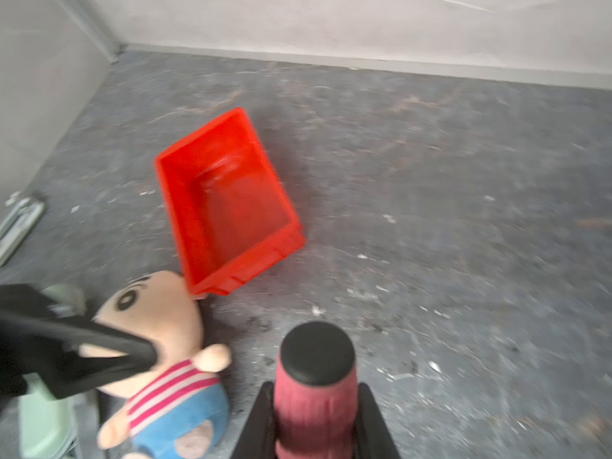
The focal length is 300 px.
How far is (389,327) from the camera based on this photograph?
30.5cm

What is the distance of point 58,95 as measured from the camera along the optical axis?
0.644m

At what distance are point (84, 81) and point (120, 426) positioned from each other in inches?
26.88

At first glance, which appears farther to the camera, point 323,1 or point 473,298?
point 323,1

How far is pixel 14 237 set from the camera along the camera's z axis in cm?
50.2

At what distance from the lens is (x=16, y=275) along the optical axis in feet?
1.607

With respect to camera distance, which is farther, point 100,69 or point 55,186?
point 100,69

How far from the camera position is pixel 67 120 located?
0.666 m

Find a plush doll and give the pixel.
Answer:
(166,375)

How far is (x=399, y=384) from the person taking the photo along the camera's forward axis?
0.285 m

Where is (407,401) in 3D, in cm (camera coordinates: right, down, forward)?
(9.4, 14.8, 27.8)

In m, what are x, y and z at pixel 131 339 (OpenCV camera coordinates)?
(-0.105, 0.062, 0.190)

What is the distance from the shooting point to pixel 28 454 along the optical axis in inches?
13.32

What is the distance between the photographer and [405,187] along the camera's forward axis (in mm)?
353

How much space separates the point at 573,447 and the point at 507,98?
0.339m

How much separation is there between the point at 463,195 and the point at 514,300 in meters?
0.113

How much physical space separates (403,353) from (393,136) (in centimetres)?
24.4

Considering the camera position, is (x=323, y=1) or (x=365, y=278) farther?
(x=323, y=1)

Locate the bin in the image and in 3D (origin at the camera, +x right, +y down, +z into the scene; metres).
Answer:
[204, 133], at (-0.130, -0.117, 0.398)
